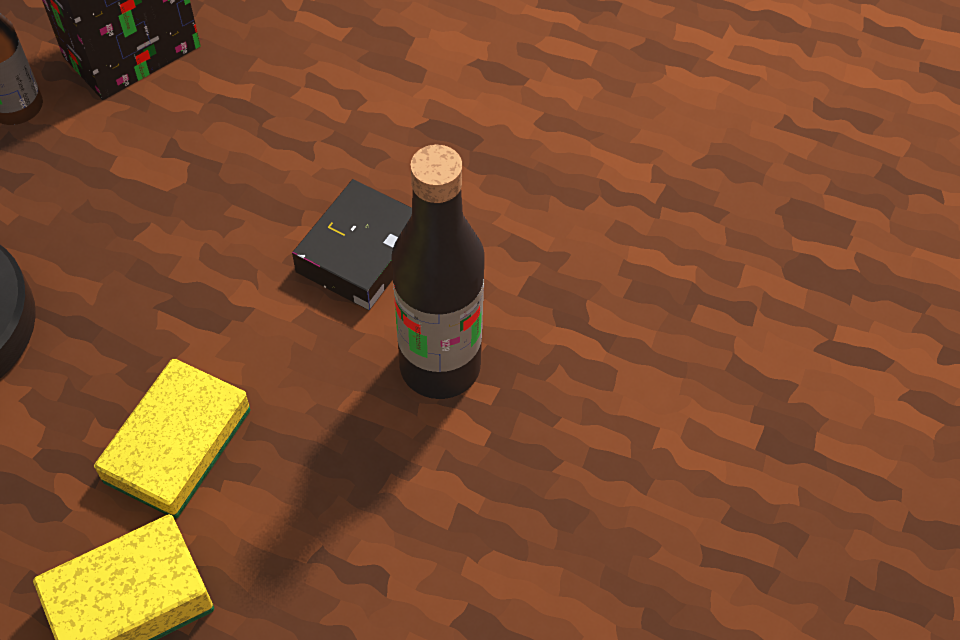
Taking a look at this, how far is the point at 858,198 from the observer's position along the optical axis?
102.0cm

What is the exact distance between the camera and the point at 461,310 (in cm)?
82.2

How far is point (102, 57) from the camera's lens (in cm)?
102.7

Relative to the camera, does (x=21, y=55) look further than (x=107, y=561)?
Yes

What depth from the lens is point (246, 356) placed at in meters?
0.93

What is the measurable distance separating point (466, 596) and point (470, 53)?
0.49 meters

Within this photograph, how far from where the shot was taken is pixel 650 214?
39.67 inches

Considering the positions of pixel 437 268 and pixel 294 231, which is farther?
pixel 294 231

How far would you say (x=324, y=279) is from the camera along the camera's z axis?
0.95m

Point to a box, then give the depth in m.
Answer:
(353, 244), 0.953 m

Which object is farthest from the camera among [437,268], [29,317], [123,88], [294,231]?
[123,88]

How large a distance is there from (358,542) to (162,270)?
0.27 metres

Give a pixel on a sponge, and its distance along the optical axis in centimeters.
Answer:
(173, 438), 86.6 centimeters

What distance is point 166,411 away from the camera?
0.88 m

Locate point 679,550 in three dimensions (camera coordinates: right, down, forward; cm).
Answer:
(13.5, 15.6, 85.8)

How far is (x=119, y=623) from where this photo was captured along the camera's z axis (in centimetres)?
78.5

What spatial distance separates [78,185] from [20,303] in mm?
138

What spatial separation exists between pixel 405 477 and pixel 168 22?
1.459 ft

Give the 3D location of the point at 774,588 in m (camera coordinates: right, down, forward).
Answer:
(0.197, 0.179, 0.845)
